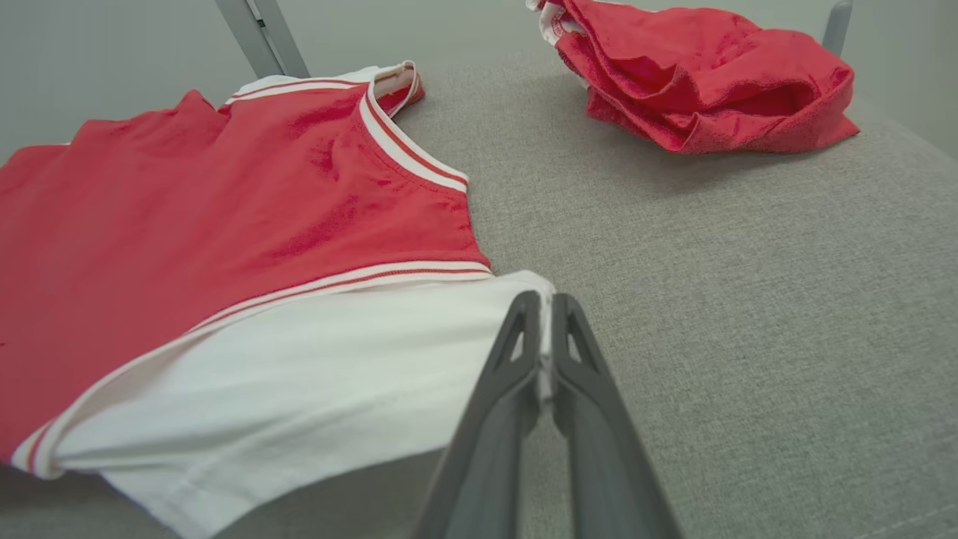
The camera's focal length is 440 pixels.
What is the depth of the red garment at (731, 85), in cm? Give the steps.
Actual size ~ 15.3 cm
Endpoints: (565, 61), (848, 102)
Apparent size = sqrt((848 - 565)**2 + (102 - 61)**2) = 286 px
Depth = focal length * actual size / apparent size = 440 * 15.3 / 286 = 23.5 cm
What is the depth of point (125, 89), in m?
0.641
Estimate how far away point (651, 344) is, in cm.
16.3
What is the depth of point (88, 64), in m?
0.610
